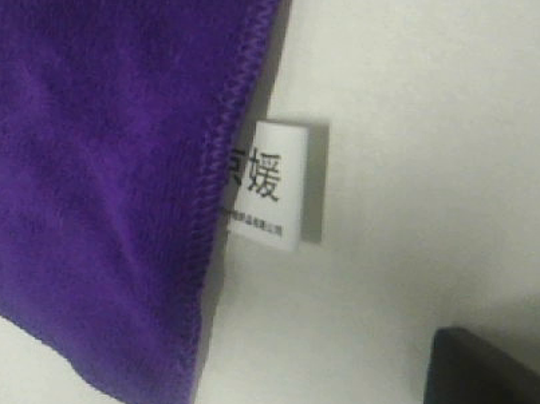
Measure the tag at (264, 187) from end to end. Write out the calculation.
Physical size ≈ 2.4 cm
Opposite edges: (260, 242), (270, 123)
Size in pixels = √((270 - 260)² + (242 - 123)²) = 119 px
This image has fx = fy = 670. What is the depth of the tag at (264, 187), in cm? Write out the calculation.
Distance from the camera = focal length × physical size / size in pixels = 670 × 2.4 / 119 = 13.5 cm
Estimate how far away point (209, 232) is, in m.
0.140
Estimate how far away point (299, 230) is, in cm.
12.8
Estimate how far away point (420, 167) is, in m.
0.115
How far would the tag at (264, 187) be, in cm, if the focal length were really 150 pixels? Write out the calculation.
Distance from the camera = focal length × physical size / size in pixels = 150 × 2.4 / 119 = 3.0 cm
